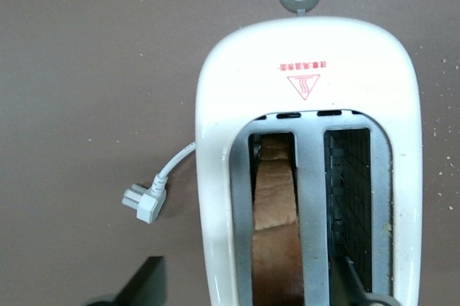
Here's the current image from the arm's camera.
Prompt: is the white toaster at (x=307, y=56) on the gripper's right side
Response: yes

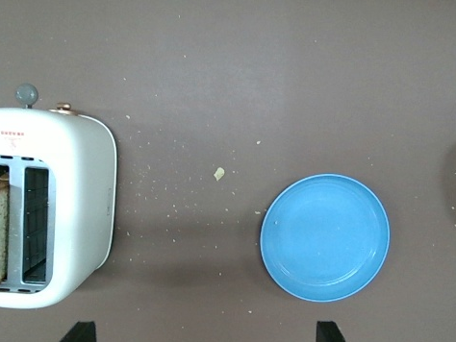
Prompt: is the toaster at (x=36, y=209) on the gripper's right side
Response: no

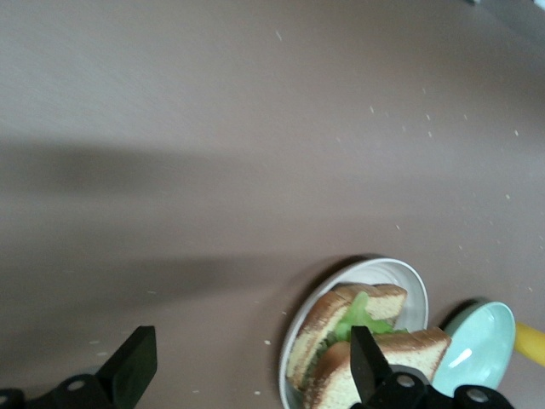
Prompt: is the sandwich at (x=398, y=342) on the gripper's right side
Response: yes

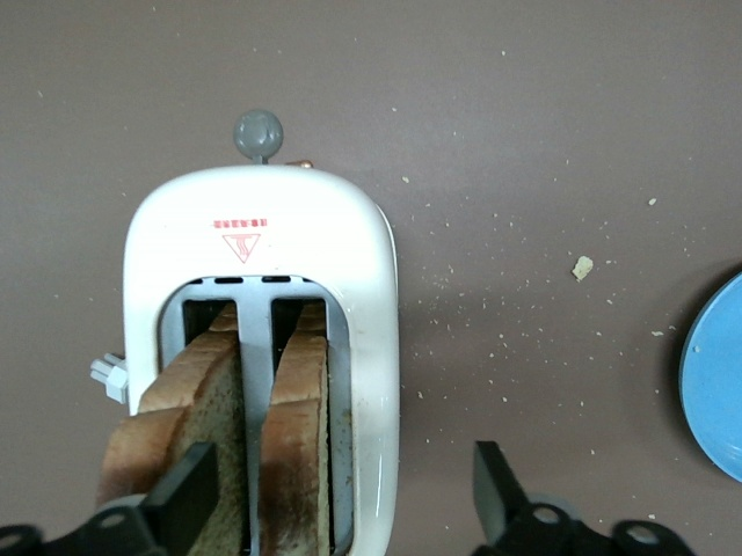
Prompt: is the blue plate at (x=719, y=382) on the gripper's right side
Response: yes

